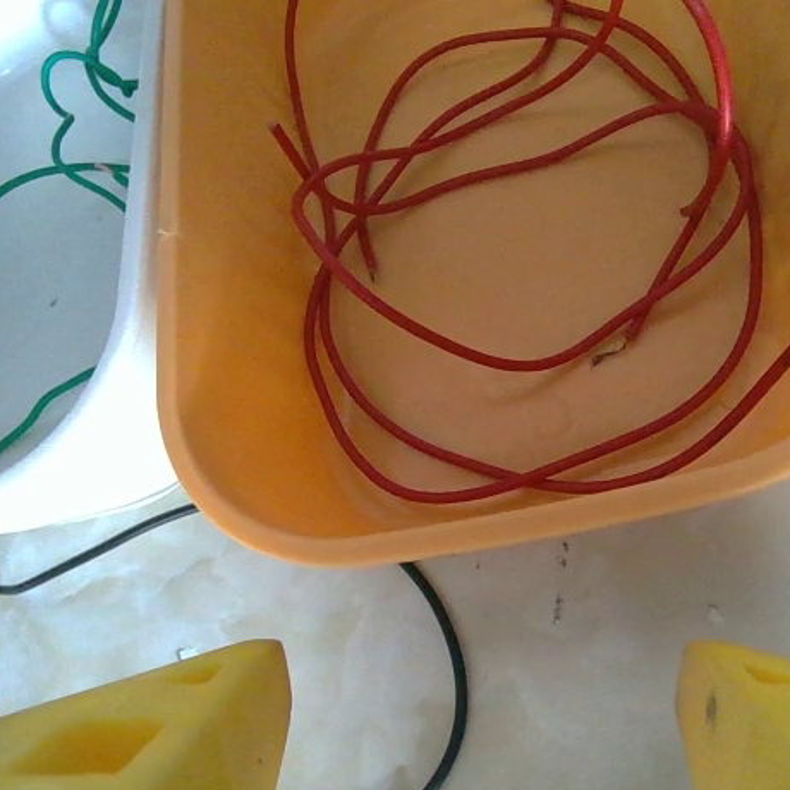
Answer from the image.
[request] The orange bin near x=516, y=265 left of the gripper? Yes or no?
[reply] No.
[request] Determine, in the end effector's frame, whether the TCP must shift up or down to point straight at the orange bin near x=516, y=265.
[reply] Up.
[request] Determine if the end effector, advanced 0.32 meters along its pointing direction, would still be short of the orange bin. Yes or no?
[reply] No.
